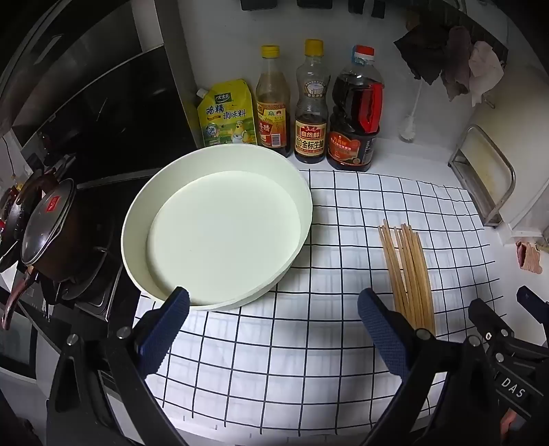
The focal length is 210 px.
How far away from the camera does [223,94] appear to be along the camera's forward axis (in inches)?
14.73

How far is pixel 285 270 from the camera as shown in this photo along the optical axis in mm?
225

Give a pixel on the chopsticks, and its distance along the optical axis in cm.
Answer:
[410, 271], 28.0 cm

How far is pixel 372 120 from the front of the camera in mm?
298

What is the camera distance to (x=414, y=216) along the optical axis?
0.334m

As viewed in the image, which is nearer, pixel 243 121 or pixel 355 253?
pixel 355 253

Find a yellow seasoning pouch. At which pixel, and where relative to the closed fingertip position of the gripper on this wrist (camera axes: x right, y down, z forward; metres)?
(228, 115), offset (-0.098, -0.286, 0.273)

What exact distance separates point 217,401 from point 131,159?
552 mm

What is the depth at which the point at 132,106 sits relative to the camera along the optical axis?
0.309 m

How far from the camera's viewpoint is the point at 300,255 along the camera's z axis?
31.4 centimetres

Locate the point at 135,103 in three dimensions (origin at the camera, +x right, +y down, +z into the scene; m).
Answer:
(-0.284, -0.260, 0.303)

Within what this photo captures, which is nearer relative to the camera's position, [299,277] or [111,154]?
[299,277]

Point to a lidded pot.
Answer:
(48, 230)

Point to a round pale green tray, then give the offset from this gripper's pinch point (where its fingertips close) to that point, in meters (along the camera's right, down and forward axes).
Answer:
(216, 226), offset (-0.090, -0.040, 0.193)

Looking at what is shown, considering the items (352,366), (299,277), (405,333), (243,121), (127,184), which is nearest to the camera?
(405,333)

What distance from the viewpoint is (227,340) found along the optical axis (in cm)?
24.9

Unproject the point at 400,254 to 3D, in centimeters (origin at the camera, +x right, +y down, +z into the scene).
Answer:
(20.9, 4.0, 29.9)

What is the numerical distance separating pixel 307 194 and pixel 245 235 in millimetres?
111

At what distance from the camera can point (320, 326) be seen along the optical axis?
10.01 inches

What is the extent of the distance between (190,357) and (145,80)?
0.474 metres

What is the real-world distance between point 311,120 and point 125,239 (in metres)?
0.377
